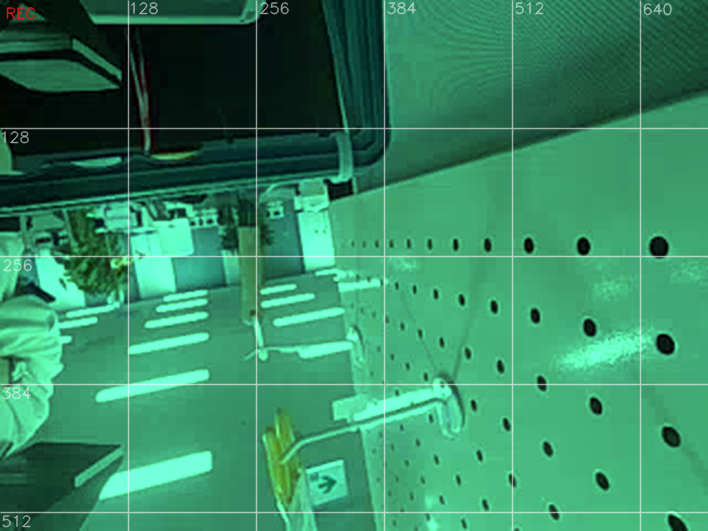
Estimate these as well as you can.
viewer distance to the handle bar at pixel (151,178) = 14.4 cm.
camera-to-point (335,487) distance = 284.9 cm.
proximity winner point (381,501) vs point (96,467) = Point (96,467).
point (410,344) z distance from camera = 32.7 cm.
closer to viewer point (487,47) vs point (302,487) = Point (487,47).
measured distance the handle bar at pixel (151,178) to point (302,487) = 37.3 cm.
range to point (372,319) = 39.6 cm.
